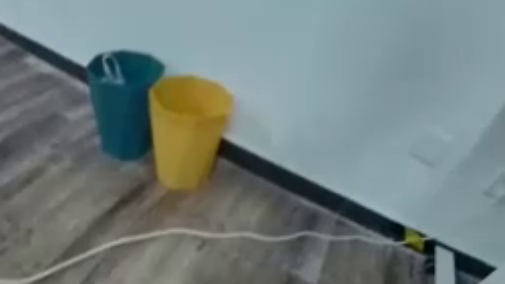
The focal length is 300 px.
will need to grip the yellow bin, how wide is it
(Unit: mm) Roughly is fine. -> Best guess: 196 millimeters.
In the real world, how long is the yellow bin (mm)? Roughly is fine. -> It's 355 millimeters long.
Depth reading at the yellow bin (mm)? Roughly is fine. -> 789 millimeters from the camera.
